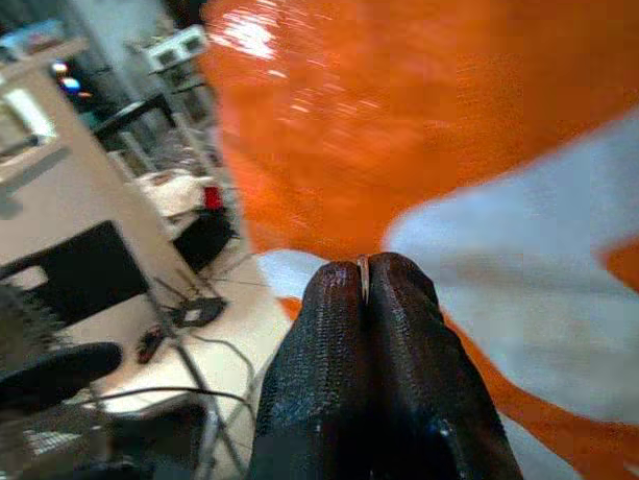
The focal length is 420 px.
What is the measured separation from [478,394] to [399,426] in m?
0.01

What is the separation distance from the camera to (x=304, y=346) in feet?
0.21

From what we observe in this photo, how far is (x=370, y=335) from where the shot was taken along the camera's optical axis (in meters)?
0.08

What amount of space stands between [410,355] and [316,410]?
0.056 feet

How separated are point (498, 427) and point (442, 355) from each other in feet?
0.04

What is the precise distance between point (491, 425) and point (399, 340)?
18mm

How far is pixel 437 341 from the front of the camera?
66 millimetres

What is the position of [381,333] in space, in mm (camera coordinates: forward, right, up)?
(73, 11, -16)

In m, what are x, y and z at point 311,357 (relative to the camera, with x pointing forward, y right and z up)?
(0.063, -0.001, -0.017)

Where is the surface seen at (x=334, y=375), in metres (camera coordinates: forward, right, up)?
(0.061, 0.002, -0.019)

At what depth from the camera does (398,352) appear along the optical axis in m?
0.07

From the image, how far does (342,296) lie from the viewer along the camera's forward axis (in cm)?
7.3

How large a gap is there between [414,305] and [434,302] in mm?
10

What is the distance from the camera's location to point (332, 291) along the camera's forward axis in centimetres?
7.3

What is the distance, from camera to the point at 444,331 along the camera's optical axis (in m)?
0.07

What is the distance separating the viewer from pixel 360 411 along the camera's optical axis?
0.06 meters

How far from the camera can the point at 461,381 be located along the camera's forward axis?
6.0 centimetres
